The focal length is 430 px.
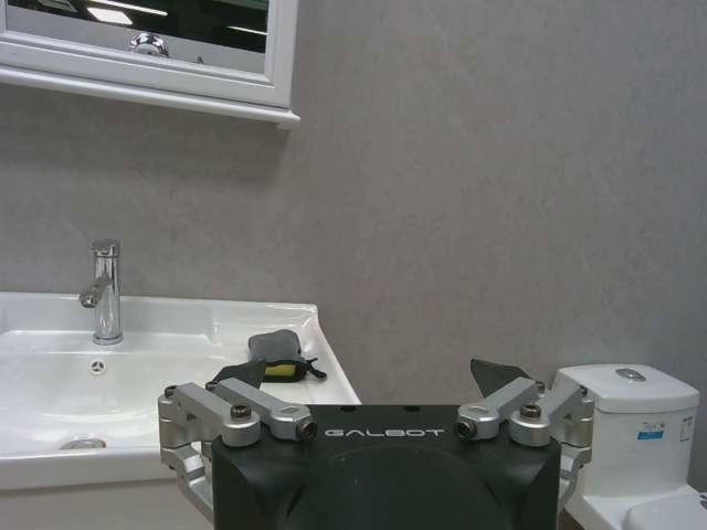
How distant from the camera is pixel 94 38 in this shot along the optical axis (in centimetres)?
69.3

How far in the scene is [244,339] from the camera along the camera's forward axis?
2.876 ft

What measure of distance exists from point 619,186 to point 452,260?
0.502 m

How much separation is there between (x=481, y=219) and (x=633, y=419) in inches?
24.00

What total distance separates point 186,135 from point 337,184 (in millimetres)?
318

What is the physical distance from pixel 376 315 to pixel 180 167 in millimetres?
532

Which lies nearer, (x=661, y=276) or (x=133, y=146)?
(x=133, y=146)

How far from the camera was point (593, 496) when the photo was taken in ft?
3.437

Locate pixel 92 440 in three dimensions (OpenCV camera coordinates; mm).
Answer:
(-428, 286, 710)

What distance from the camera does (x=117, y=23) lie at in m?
0.697

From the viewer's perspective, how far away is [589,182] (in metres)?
1.088

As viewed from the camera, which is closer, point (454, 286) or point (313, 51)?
point (313, 51)

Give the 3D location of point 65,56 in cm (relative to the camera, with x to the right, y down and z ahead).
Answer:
(-44.0, -33.1, 66.2)

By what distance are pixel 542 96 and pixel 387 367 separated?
0.746 metres

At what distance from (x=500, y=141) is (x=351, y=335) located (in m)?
0.573

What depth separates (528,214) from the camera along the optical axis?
1.062m

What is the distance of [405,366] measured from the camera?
1066 millimetres

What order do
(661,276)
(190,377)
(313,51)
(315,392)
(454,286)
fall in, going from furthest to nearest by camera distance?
(661,276) > (454,286) > (313,51) > (190,377) > (315,392)

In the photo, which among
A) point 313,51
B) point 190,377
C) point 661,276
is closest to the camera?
point 190,377

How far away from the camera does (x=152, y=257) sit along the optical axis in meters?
0.865

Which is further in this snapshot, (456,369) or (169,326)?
(456,369)

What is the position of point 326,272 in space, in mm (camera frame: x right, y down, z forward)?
(-50, 7, 964)

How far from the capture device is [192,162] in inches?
33.33
